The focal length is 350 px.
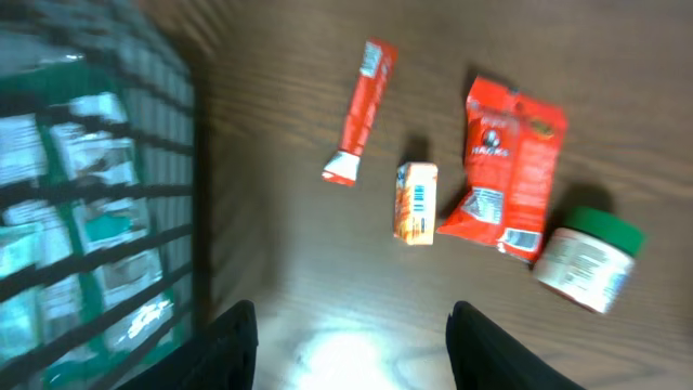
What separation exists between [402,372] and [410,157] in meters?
0.23

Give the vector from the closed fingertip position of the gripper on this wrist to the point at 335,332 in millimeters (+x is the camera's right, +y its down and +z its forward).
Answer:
(-14, 112, 280)

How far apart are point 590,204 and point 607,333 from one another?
14.0 cm

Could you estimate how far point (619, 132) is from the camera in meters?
0.37

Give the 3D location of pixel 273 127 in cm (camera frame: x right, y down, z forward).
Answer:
(-8.0, -7.2, 37.2)

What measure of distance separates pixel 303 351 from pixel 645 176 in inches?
16.14

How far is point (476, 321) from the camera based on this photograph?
0.08 meters

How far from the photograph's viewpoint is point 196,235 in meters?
0.37

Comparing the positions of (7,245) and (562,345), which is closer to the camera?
(7,245)

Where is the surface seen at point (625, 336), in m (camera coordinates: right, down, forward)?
(0.296, 0.151, 0.373)

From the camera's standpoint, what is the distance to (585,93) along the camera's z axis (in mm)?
369

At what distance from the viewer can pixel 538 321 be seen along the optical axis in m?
0.37

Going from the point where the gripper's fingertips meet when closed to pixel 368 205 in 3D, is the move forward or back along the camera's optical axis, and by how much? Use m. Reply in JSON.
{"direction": "forward", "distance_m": 0.277}

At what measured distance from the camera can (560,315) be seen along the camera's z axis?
374 mm

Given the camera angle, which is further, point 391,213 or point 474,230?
point 391,213

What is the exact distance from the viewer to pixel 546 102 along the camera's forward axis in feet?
1.21

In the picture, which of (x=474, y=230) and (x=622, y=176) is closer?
(x=474, y=230)

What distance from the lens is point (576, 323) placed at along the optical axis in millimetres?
374

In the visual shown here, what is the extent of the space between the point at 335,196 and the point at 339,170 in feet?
0.10

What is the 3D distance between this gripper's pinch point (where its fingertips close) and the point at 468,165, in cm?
28.2

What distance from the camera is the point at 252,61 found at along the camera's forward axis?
0.37 metres

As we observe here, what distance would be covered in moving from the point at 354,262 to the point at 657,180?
1.097 ft

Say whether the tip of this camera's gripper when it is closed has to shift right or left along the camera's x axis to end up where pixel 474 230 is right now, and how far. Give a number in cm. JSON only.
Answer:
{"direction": "right", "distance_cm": 12.1}

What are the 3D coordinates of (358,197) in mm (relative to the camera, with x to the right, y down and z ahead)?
(10, 3, 373)

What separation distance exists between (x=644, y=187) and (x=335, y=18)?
1.229 ft
